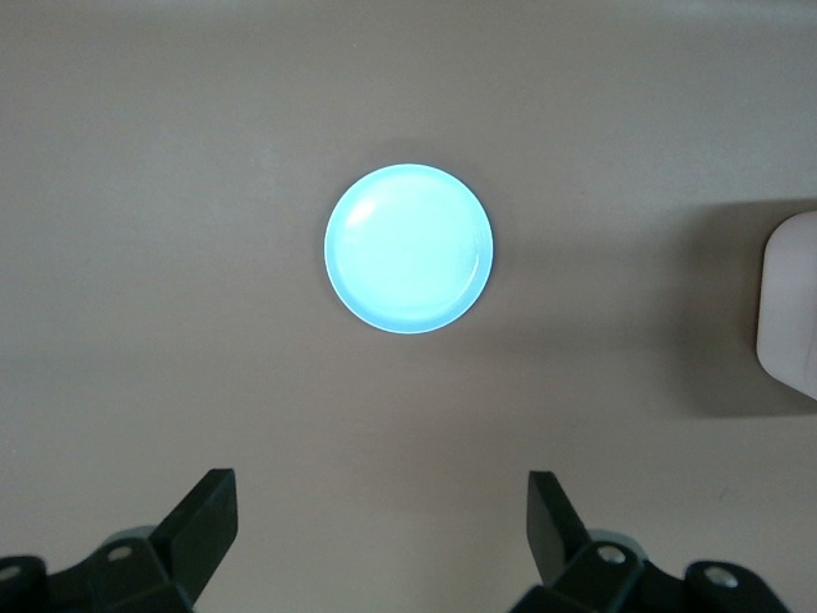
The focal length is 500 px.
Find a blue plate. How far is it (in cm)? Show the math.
Pixel: (410, 242)
Endpoints: (324, 249), (492, 249)
Size in pixels = 492 - 324 = 168 px
True size ≈ 18.6 cm
Depth = focal length × true size / size in pixels = 500 × 18.6 / 168 = 55.4 cm
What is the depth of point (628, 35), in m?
0.526
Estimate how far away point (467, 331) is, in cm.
58.1
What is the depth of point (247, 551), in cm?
63.0
